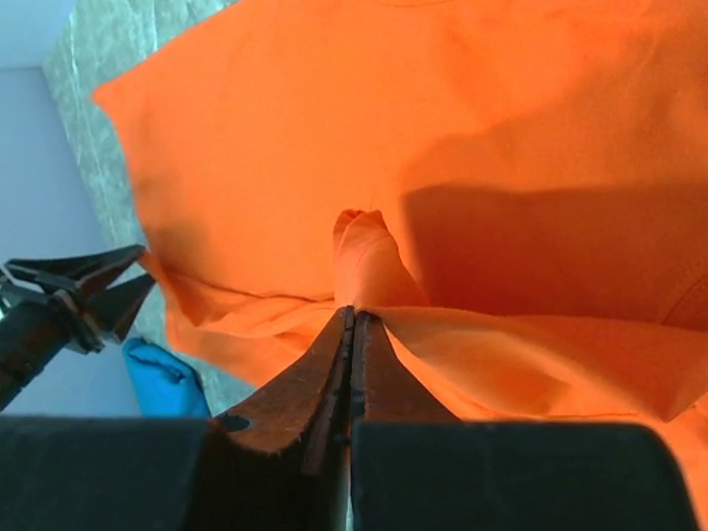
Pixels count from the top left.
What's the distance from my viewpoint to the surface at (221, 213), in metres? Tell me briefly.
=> The distance between the lens and the surface at (221, 213) is 0.461 metres.
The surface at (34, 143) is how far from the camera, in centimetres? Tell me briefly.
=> Seen from the camera, the surface at (34, 143) lies at a depth of 77.3 centimetres.
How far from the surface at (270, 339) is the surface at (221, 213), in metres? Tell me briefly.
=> The estimated distance from the surface at (270, 339) to the surface at (221, 213) is 0.111 metres.
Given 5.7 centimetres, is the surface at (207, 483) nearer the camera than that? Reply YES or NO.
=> YES
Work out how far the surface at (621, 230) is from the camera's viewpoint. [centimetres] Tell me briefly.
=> In this image, the depth of the surface at (621, 230) is roughly 19.7 centimetres.
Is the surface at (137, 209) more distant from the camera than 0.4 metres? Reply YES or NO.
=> YES
